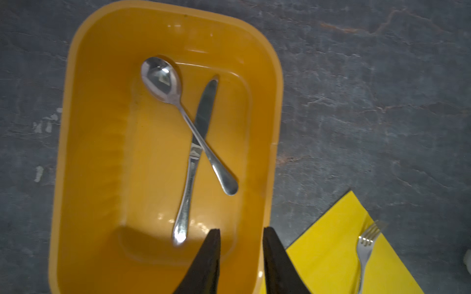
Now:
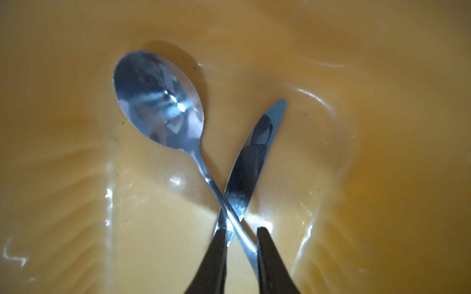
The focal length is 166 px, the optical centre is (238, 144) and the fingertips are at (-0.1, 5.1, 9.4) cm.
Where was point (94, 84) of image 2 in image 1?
[130, 74]
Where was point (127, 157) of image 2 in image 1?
[142, 112]
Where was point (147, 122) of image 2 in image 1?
[156, 89]
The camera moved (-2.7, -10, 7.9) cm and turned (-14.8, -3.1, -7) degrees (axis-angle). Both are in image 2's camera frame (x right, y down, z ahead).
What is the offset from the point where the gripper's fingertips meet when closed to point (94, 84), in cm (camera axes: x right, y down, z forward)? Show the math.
Match in image 1: (130, 74)
Lens distortion: small, but non-square pixels can throw off triangulation
Estimated depth ≈ 7.7 cm
Right of the camera ≈ -6.8 cm
Down from the camera ≈ -2.6 cm
From the fingertips = (right, down, depth) - fingertips = (-6.8, -2.6, 7.7) - (-0.1, 5.1, 9.4) = (-6.7, -7.7, -1.7) cm
Between the fingers? no
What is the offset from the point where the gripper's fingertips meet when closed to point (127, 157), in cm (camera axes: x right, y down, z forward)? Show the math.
Match in image 1: (142, 112)
Lens distortion: small
Corrected for the turn = (142, 112) rotated by (14.8, 3.1, 7) degrees = (153, 54)
Parallax in y = 54 - 157 = -103 px
Pixels from centre = 54 - 144 = -90 px
Depth = (focal length · move down - pixels from centre · move ahead) / parallax = (166 · (-10) - (-90) · 7.9) / (-103) = (-1660 - (-711)) / (-103) = -949 / (-103) = 9.2 cm
Right of the camera = (x - centre x) · depth / focal length = (127 - 238) · 9.2 / 166 = -6.2 cm
Down from the camera = (y - centre y) · depth / focal length = (157 - 144) · 9.2 / 166 = 0.7 cm
From the fingertips = (right, down, depth) - fingertips = (-6.2, 0.7, 9.2) - (-0.1, 5.1, 9.4) = (-6.1, -4.4, -0.2) cm
Between the fingers? no
